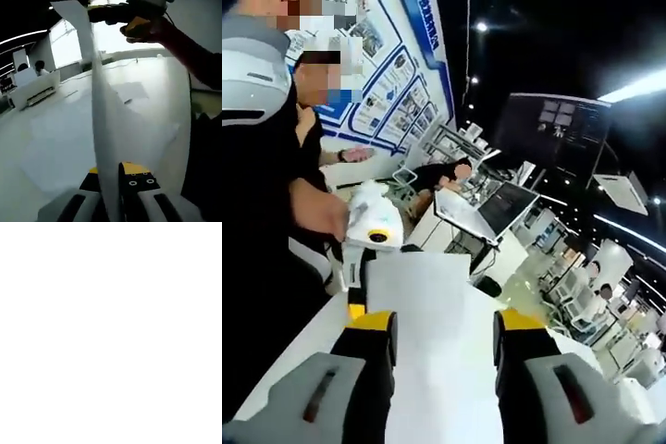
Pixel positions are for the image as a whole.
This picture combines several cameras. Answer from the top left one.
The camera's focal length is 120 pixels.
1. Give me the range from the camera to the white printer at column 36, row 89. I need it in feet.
About 2.3 feet from the camera.
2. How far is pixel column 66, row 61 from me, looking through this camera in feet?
The depth is 11.6 feet.
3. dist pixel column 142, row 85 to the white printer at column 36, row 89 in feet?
Approximately 2.3 feet.
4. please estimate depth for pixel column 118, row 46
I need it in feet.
7.6 feet.
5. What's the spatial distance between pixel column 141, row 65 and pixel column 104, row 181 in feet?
Around 3.5 feet.
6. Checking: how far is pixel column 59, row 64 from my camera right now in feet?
Its depth is about 12.5 feet.
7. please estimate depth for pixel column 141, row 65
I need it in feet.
It's about 3.2 feet away.
